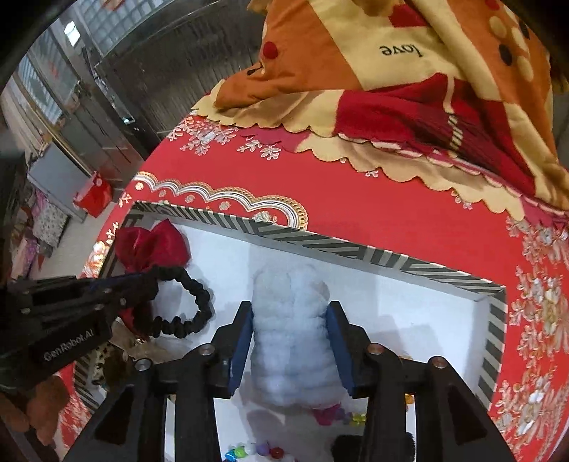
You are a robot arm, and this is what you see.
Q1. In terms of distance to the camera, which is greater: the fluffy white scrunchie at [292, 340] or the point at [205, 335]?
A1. The point at [205, 335] is more distant.

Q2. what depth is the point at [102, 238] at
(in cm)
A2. Somewhere near 21.5 centimeters.

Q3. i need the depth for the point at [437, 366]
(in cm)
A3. I'd say 6.2 centimeters.

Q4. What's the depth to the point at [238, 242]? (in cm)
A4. The point at [238, 242] sits about 17.7 centimeters away.

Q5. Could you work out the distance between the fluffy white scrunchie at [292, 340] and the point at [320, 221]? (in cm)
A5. 10.2 centimeters

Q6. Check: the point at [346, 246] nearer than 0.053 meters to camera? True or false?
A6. false

